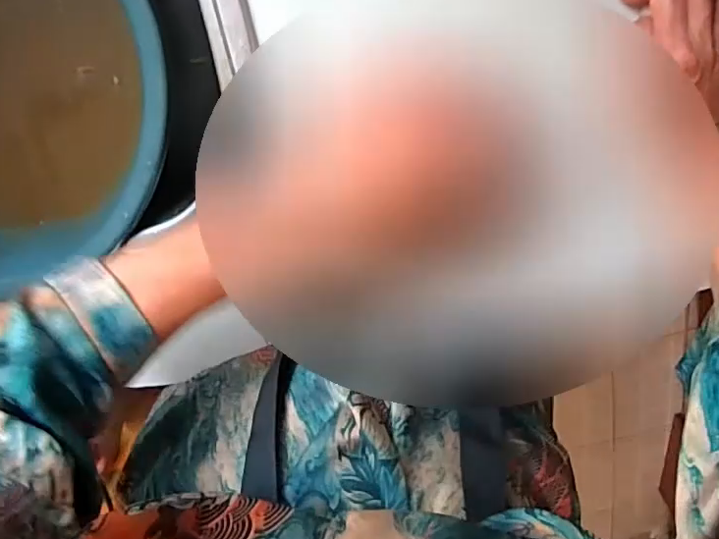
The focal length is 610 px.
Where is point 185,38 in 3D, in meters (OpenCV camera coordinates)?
(-0.127, -0.162, 0.397)

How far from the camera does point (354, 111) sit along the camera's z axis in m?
0.356

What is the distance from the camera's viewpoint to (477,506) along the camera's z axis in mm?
332

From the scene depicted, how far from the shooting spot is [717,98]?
12.45 inches

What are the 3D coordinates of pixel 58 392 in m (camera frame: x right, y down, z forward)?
(-0.151, 0.066, 0.273)

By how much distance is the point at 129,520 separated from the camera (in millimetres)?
221

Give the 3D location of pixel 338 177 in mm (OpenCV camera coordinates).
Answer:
(-13, -55, 363)

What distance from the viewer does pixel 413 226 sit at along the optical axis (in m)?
0.379

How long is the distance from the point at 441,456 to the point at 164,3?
364 mm

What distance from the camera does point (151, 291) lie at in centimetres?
31.3

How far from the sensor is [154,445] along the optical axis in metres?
0.418

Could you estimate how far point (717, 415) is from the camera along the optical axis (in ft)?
0.877

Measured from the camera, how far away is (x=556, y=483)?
0.427 m
